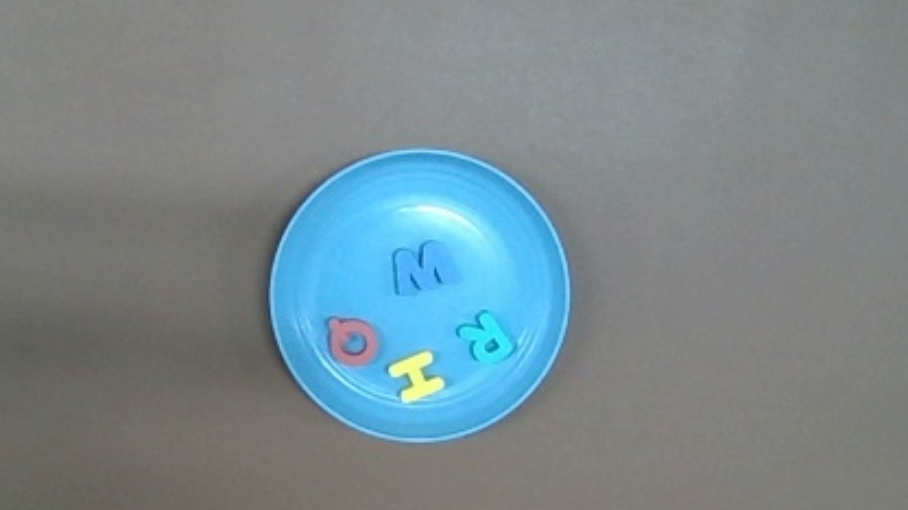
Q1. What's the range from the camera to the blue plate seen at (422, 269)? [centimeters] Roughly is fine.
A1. 57

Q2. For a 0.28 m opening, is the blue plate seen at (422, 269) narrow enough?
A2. yep

